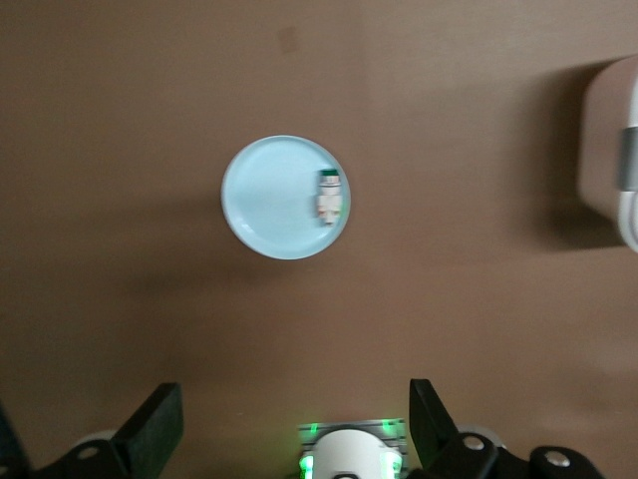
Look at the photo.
The camera is separated from pixel <47, 298> by 0.664 m.
In camera coordinates, pixel <5, 230> has a depth of 0.626 m.
The camera's distance to pixel <511, 328> comes out to 0.625 m.
